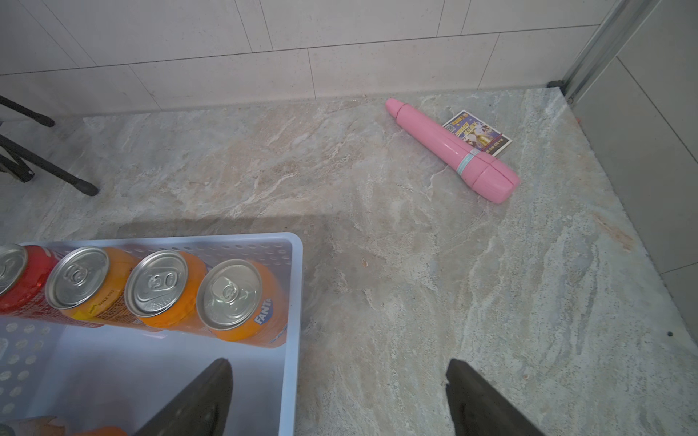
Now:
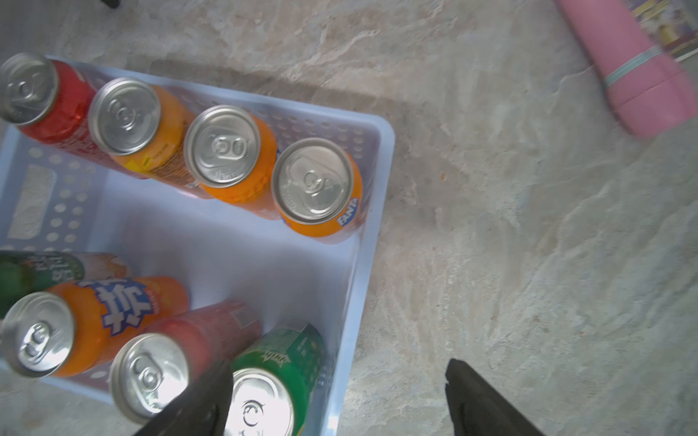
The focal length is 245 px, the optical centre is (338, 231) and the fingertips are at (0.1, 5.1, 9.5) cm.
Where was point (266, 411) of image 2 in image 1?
out of view
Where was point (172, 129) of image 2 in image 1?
[119, 277]
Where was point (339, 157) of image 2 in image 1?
[250, 269]
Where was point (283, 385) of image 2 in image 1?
out of view
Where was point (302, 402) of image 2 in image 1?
out of view
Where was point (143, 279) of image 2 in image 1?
[79, 434]
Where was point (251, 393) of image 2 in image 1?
out of view
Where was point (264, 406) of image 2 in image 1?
out of view
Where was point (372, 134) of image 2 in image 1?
[288, 245]
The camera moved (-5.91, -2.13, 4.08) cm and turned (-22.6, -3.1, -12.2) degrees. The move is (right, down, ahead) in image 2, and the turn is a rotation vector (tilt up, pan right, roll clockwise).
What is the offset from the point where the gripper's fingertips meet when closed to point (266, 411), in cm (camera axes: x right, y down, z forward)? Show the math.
Match in image 1: out of view, so can't triangulate
Estimated depth ≈ 15.3 cm
Right of the camera ≈ -4.5 cm
Down from the camera ≈ 10.5 cm
From the fingertips = (right, down, depth) - fingertips = (-4.5, 10.5, 15.3) - (0.1, 5.1, 9.5) = (-4.6, 5.4, 5.8) cm
If I closed now, would that point be between the fingertips? no
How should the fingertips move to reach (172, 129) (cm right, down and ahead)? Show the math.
Match in image 1: (119, 277)
Lens distortion: small
Corrected for the turn = (119, 277) rotated by (22.6, 3.1, 12.2) degrees = (139, 134)
Parallax in x = 139 - 172 = -33 px
Pixels from centre = 139 - 338 = -199 px
Depth = (focal length * move right - pixels from centre * move ahead) / parallax = (245 * (-5.91) - (-199) * 4.08) / (-33) = (-1447.95 - (-811.92)) / (-33) = -636.03 / (-33) = 19.3 cm
Right of the camera ≈ -13.0 cm
Down from the camera ≈ -7.5 cm
From the fingertips = (right, down, depth) - fingertips = (-13.0, -7.5, 19.3) - (0.1, 5.1, 9.5) = (-13.1, -12.6, 9.8) cm
If I closed now, would that point be between the fingertips? no
